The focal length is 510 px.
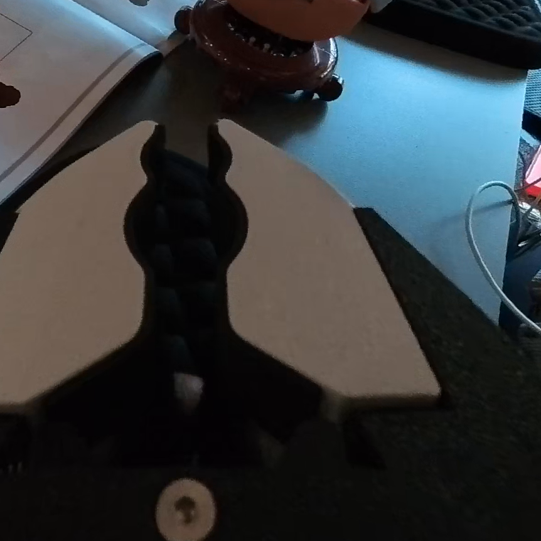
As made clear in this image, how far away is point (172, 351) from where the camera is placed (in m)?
0.159

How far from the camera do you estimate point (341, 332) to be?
7.8cm

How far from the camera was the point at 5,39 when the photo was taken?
7.76 inches

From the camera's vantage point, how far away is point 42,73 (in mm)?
197

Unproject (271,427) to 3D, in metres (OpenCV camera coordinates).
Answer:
(-0.001, 0.021, 0.082)

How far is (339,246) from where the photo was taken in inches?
3.57

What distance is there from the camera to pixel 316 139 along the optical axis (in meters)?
0.249

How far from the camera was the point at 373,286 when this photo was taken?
0.085m

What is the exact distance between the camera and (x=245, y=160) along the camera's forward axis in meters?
0.107

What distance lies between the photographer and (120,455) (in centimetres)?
14.1
